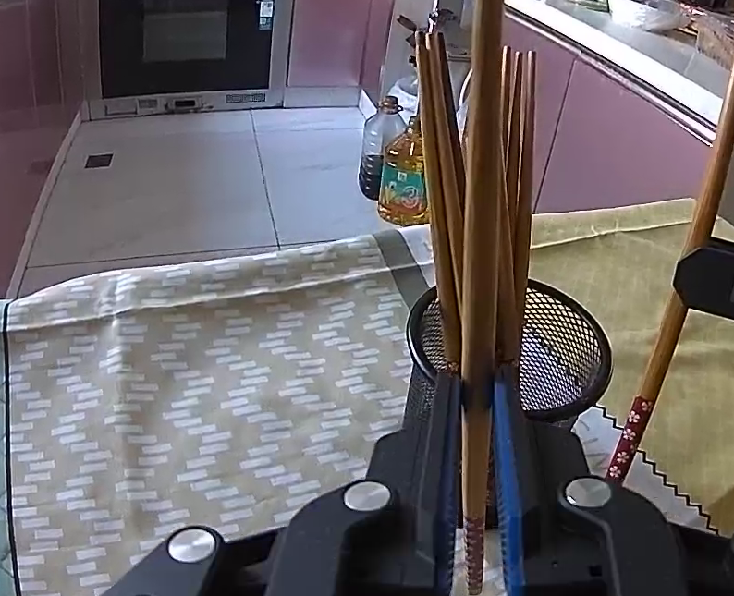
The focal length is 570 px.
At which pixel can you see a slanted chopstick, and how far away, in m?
(721, 158), 0.141 m

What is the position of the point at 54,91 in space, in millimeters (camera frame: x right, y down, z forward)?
(-1153, -681, 1718)

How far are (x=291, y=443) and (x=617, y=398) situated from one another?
0.201 meters

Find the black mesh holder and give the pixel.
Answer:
[567, 352]

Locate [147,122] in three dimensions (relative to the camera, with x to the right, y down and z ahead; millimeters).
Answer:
(-951, -703, 2200)

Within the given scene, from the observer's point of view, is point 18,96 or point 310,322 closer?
point 310,322

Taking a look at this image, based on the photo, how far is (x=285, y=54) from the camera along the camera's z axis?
2249 mm

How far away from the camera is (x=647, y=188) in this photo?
84.1 centimetres

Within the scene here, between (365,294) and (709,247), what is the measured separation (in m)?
0.268

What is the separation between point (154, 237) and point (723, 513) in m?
1.636

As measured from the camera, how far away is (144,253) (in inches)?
61.71

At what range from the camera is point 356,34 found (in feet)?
7.487

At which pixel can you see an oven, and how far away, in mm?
[192,29], 2070 mm

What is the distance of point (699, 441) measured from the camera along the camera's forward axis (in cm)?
30.4

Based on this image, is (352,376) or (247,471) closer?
(247,471)

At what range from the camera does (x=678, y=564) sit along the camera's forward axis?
0.197ft

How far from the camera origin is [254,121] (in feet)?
7.508

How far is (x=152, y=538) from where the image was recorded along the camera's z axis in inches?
9.61

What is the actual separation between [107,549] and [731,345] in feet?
1.423

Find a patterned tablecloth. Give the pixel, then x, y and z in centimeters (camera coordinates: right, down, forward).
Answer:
[174,380], at (-11.4, 4.9, 32.0)

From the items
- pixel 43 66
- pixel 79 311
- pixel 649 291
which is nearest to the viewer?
pixel 79 311
